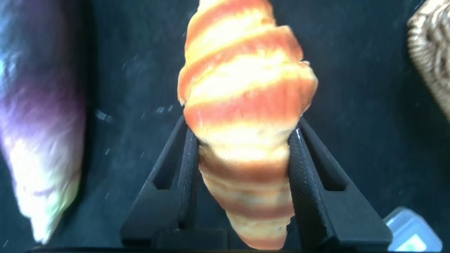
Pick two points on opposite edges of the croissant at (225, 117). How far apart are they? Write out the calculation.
Physical size ≈ 4.6 cm
Edge pixels: (183, 110), (292, 129)
Apparent size = √((292 - 183)² + (129 - 110)²) = 111 px
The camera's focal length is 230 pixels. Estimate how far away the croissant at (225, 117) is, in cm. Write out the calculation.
Depth = focal length × physical size / apparent size = 230 × 4.6 / 111 = 9.5 cm
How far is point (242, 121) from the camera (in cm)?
8.9
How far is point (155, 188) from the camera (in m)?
0.076
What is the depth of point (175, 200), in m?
0.072
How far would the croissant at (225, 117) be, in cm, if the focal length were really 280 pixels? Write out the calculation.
Depth = focal length × physical size / apparent size = 280 × 4.6 / 111 = 11.6 cm
